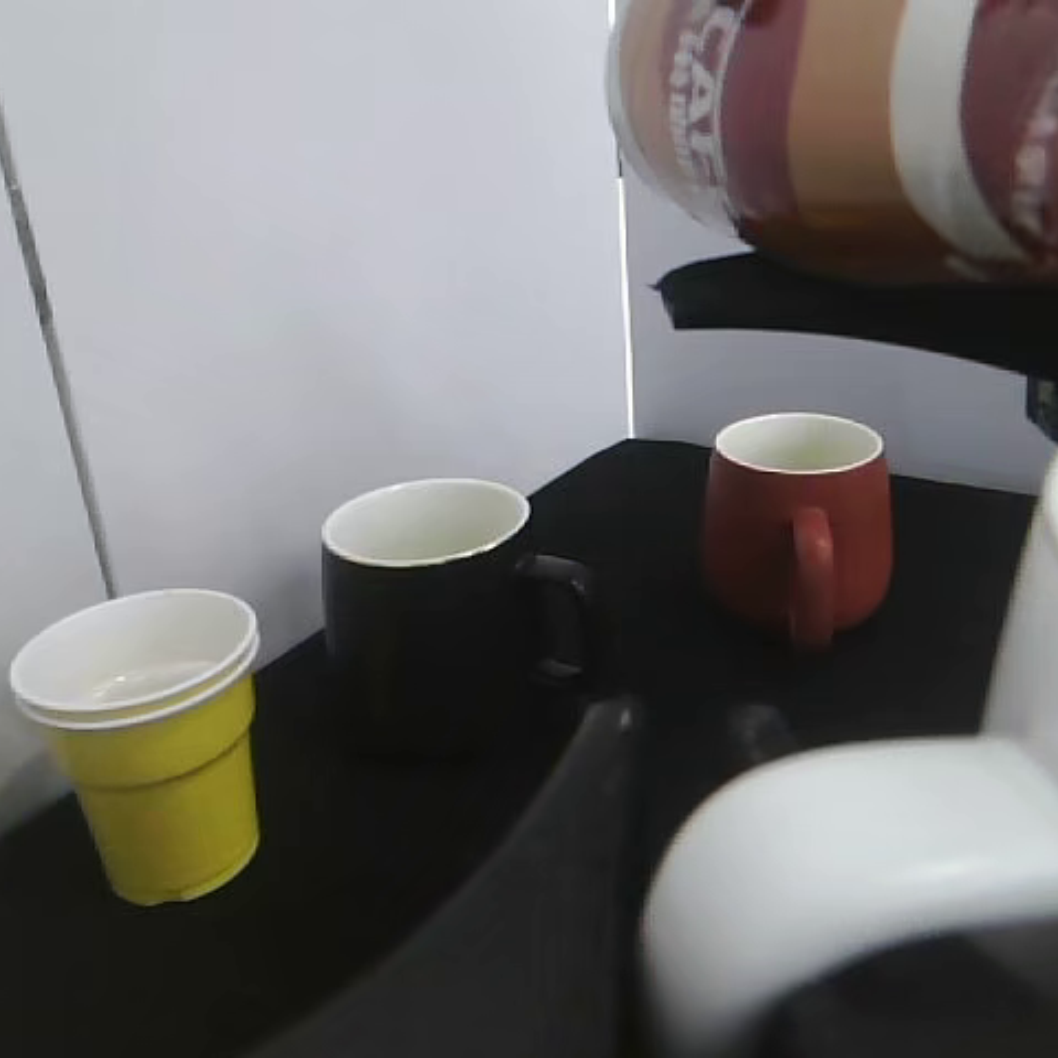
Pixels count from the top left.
**Question:** camera to the white insert at pixel (x=137, y=649) distance pls
I need it in m. Digits only.
**Answer:** 0.370

**Question:** From the camera, how far is the red mug at pixel (x=801, y=519) in m? Digits only.
**Answer:** 0.460

**Question:** open gripper how much for the red mug at pixel (x=801, y=519) in m? Digits only.
**Answer:** 0.085

**Question:** Depth estimate for the black mug at pixel (x=426, y=607), please. I need it in m. Digits only.
**Answer:** 0.394

